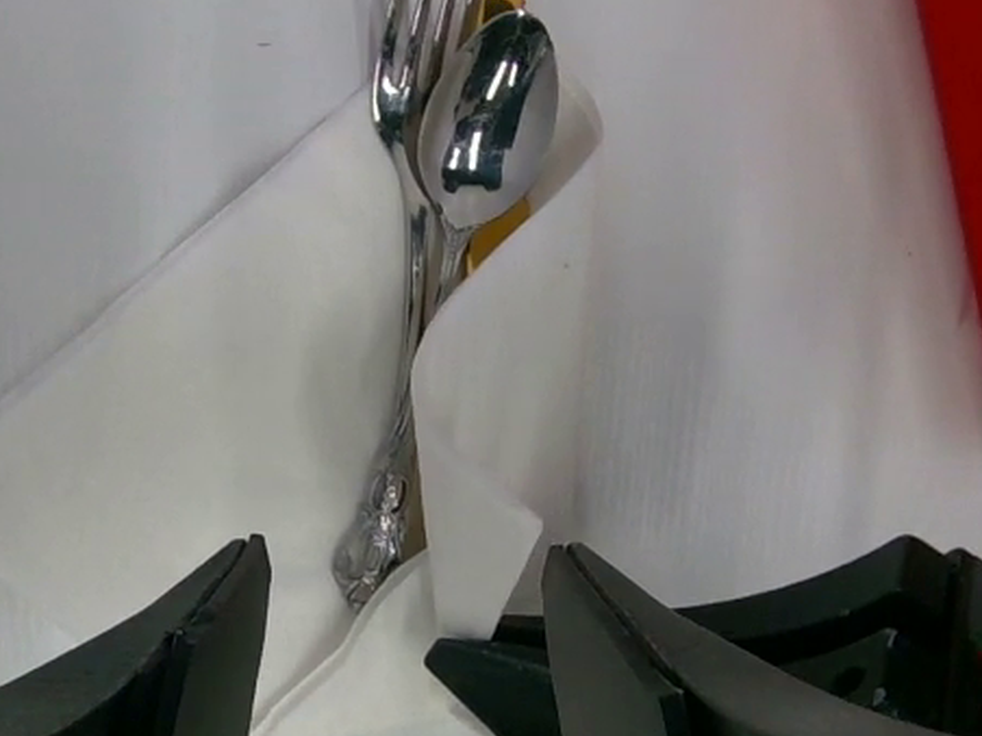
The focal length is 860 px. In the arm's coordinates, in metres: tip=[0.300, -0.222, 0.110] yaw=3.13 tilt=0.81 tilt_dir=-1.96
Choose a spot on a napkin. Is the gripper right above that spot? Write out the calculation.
Napkin: pixel (216, 411)
Going straight down, the gripper lands at: (282, 488)
Error right in the image ≈ -0.018 m
Error up in the image ≈ 0.022 m
Image right, in the arm's axes = (cos(yaw), sin(yaw)) = (cos(3.13), sin(3.13)) = (-1.000, 0.012)
Image up, in the arm's axes = (-sin(yaw), cos(yaw)) = (-0.012, -1.000)
Move = error right × image right + error up × image up = -0.018 × (-1.000, 0.012) + 0.022 × (-0.012, -1.000) = (0.018, -0.022) m
New position = tip + move = (0.300, -0.222) + (0.018, -0.022) = (0.318, -0.244) m
Length of the move = √(0.018² + (-0.022)²) = 0.028 m
Lined up (within 0.02 m)? 0.028 ≥ 0.02, so no
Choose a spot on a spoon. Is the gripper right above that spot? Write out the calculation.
Spoon: pixel (492, 107)
Going straight down, the gripper lands at: (282, 488)
Error right in the image ≈ 0.046 m
Error up in the image ≈ 0.099 m
Image right, in the arm's axes = (cos(yaw), sin(yaw)) = (cos(3.13), sin(3.13)) = (-1.000, 0.012)
Image up, in the arm's axes = (-sin(yaw), cos(yaw)) = (-0.012, -1.000)
Move = error right × image right + error up × image up = 0.046 × (-1.000, 0.012) + 0.099 × (-0.012, -1.000) = (-0.047, -0.098) m
New position = tip + move = (0.300, -0.222) + (-0.047, -0.098) = (0.253, -0.320) m
Length of the move = √((-0.047)² + (-0.098)²) = 0.109 m
Lined up (within 0.02 m)? 0.109 ≥ 0.02, so no
